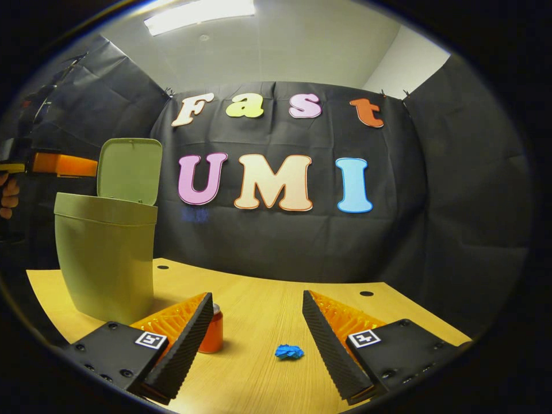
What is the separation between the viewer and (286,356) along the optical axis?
8.97 inches

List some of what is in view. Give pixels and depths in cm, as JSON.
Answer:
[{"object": "bin", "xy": [107, 258], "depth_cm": 19.3}, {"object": "blue crumpled paper", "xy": [289, 351], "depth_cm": 23.3}, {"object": "orange pop can", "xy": [212, 336], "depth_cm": 22.2}, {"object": "wooden table", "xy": [248, 288], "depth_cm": 60.4}]

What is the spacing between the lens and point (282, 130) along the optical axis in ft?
2.919

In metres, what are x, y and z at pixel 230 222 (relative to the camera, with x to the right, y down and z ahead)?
(-0.201, 0.074, 0.818)

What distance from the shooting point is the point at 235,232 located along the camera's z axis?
80.7cm

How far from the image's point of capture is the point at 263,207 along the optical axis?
810mm

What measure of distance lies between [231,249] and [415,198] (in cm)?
93.7

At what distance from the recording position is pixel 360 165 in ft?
2.648

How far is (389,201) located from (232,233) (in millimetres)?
739

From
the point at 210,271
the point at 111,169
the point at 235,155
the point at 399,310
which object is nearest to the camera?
the point at 111,169

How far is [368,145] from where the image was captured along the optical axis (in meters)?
0.825

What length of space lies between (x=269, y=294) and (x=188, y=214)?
1.900 ft

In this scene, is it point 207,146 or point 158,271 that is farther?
point 207,146

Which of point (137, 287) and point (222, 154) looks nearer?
point (137, 287)

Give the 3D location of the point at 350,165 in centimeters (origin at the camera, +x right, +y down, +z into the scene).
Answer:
(34.7, -22.5, 81.2)

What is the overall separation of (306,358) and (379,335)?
291 mm

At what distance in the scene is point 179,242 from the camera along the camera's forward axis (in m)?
0.838

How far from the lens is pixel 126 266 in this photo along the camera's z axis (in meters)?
0.225
